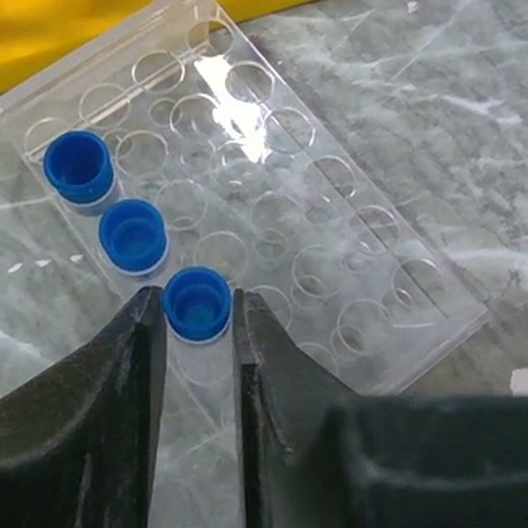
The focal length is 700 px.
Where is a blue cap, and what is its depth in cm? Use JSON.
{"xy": [196, 297], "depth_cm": 13.2}
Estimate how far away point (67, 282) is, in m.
0.221
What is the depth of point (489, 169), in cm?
23.5
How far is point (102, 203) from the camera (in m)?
0.148
